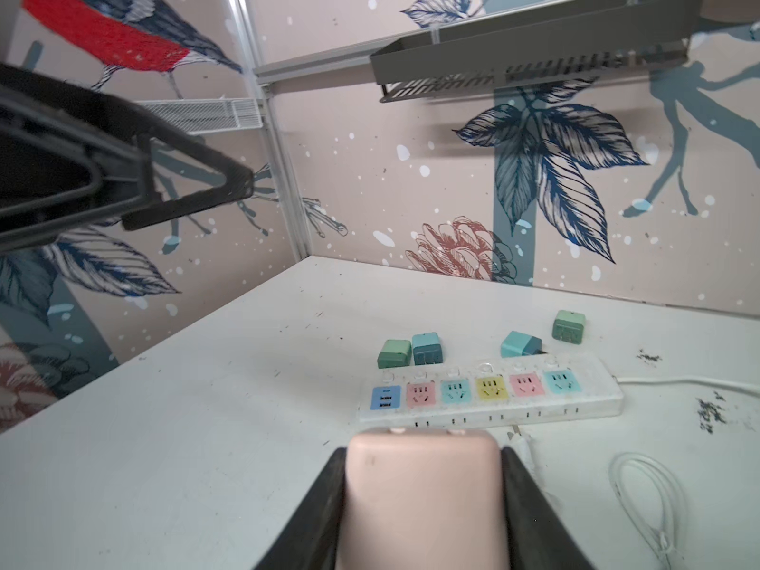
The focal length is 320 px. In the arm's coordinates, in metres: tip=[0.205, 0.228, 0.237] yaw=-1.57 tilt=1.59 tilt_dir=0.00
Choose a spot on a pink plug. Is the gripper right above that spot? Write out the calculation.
Pink plug: at (423, 493)
Spot straight below the gripper: (420, 462)
Gap right in the image ~ 0.002 m
Gap up in the image ~ -0.016 m
Image right, in the arm's axes = (cos(yaw), sin(yaw)) = (cos(-1.57), sin(-1.57)) = (0.001, -1.000)
Image up, in the arm's axes = (-sin(yaw), cos(yaw)) = (1.000, 0.001)
Move = gap right * image right + gap up * image up = 0.002 * (0.001, -1.000) + (-0.016) * (1.000, 0.001) = (-0.016, -0.002) m
Target = tip + move = (0.205, 0.228) + (-0.016, -0.002) = (0.189, 0.226) m
Distance to move = sqrt((-0.016)**2 + (-0.002)**2) = 0.016 m
Lined up (within 0.02 m)? 0.016 < 0.02, so yes
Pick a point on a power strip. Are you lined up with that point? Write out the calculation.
Power strip: at (488, 394)
Spot straight below the gripper: (420, 462)
Gap right in the image ~ 0.058 m
Gap up in the image ~ 0.219 m
Image right, in the arm's axes = (cos(yaw), sin(yaw)) = (cos(-1.57), sin(-1.57)) = (0.001, -1.000)
Image up, in the arm's axes = (-sin(yaw), cos(yaw)) = (1.000, 0.001)
Move = gap right * image right + gap up * image up = 0.058 * (0.001, -1.000) + 0.219 * (1.000, 0.001) = (0.219, -0.058) m
Target = tip + move = (0.205, 0.228) + (0.219, -0.058) = (0.424, 0.170) m
Distance to move = sqrt(0.219**2 + (-0.058)**2) = 0.227 m
Lined up (within 0.02 m)? 0.227 >= 0.02, so no
